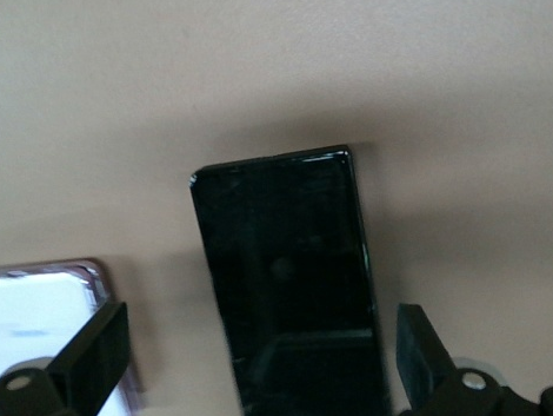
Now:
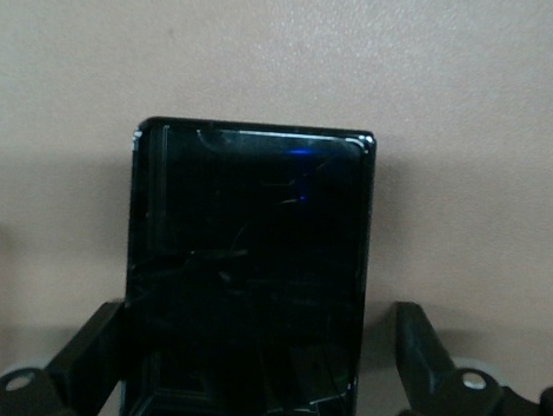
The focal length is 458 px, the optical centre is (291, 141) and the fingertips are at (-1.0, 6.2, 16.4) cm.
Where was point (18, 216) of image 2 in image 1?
[134, 248]
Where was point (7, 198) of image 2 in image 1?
[122, 238]
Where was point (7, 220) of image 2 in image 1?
[128, 252]
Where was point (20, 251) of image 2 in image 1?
[142, 270]
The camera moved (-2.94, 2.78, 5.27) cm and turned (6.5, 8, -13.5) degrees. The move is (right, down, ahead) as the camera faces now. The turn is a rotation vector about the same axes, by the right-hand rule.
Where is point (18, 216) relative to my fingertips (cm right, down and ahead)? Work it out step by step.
Same point in image 1: (134, 248)
Lens distortion: small
Without the rotation = (134, 248) rotated by (-6.5, -8, 13.5) degrees = (23, 261)
Shift in y = 261 − 216 = 45 px
Pixels from centre = 261 − 141 = 120 px
Depth = (focal length × move down − pixels from centre × move ahead) / shift = (458 × 2.78 − 120 × 5.27) / 45 = (1273.24 − 632.4) / 45 = 640.84 / 45 = 14.2 cm
Right of the camera = (x − centre x) × depth / focal length = (18 − 291) × 14.2 / 458 = -8.5 cm
Down from the camera = (y − centre y) × depth / focal length = (216 − 141) × 14.2 / 458 = 2.3 cm
From the fingertips = (right, down, depth) − fingertips = (-8.5, 2.3, 14.2) − (-1.0, 6.2, 16.4) = (-7.5, -3.9, -2.2) cm
Between the fingers? no
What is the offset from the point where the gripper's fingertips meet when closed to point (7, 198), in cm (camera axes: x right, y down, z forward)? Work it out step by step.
Same point in image 1: (122, 238)
Lens distortion: small
Without the rotation = (122, 238) rotated by (-6.5, -8, 13.5) degrees = (13, 247)
Shift in y = 247 − 198 = 49 px
Pixels from centre = 247 − 141 = 106 px
Depth = (focal length × move down − pixels from centre × move ahead) / shift = (458 × 2.78 − 106 × 5.27) / 49 = (1273.24 − 558.62) / 49 = 714.62 / 49 = 14.6 cm
Right of the camera = (x − centre x) × depth / focal length = (7 − 291) × 14.6 / 458 = -9.1 cm
Down from the camera = (y − centre y) × depth / focal length = (198 − 141) × 14.6 / 458 = 1.8 cm
From the fingertips = (right, down, depth) − fingertips = (-9.1, 1.8, 14.6) − (-1.0, 6.2, 16.4) = (-8.1, -4.4, -1.8) cm
Between the fingers? no
